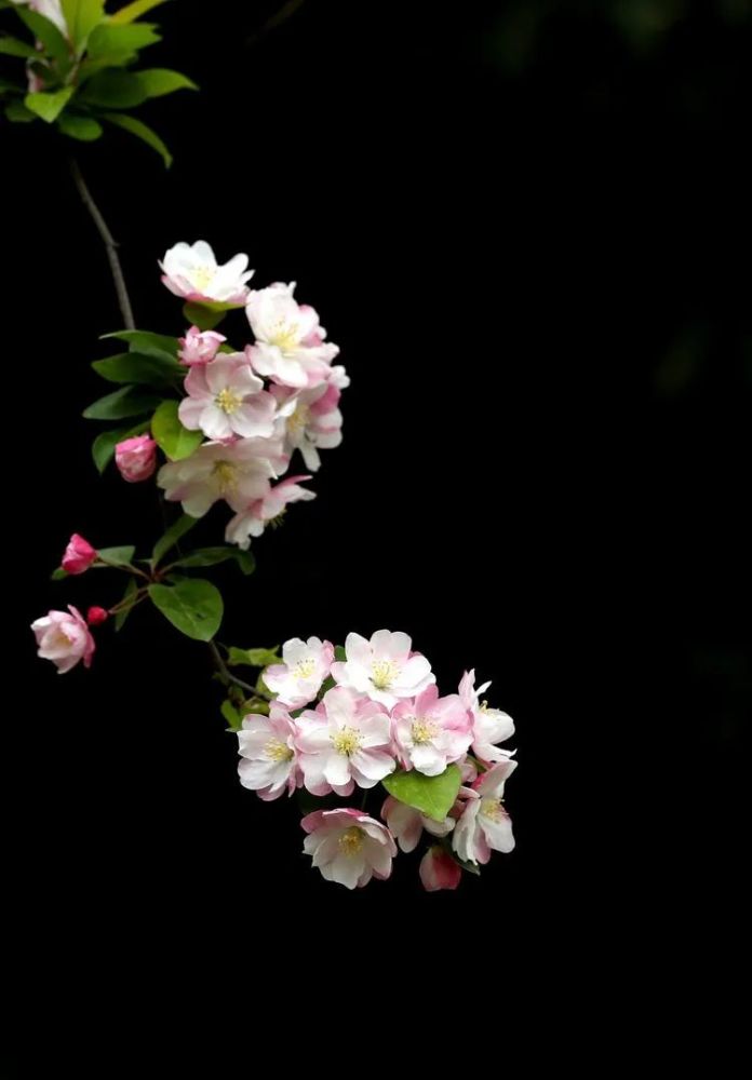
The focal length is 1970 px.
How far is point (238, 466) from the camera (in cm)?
82.3
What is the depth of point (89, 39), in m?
0.934
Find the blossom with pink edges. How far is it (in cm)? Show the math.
Pixel: (344, 743)
Opposite edges: (333, 791), (354, 693)
Size in the image = sqrt((354 - 333)^2 + (791 - 693)^2) = 100 px
True size: about 3.6 cm
Depth = focal length * true size / size in the image = 1970 * 3.6 / 100 = 70.9 cm
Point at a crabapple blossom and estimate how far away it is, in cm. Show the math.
Pixel: (222, 474)
Opposite edges: (164, 490), (284, 457)
Size in the image = sqrt((284 - 164)^2 + (490 - 457)^2) = 124 px
True size: about 5.2 cm
Depth = focal length * true size / size in the image = 1970 * 5.2 / 124 = 82.6 cm
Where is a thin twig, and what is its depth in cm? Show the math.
Pixel: (107, 244)
Opposite edges: (72, 158), (135, 326)
Size in the image = sqrt((135 - 72)^2 + (326 - 158)^2) = 179 px
True size: about 8.2 cm
Depth = focal length * true size / size in the image = 1970 * 8.2 / 179 = 90.2 cm
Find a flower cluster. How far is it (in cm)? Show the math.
Pixel: (245, 396)
Opposite edges: (245, 256), (245, 548)
Size in the image = 548 - 256 = 292 px
True size: about 12.2 cm
Depth = focal length * true size / size in the image = 1970 * 12.2 / 292 = 82.3 cm
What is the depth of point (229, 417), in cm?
79.5
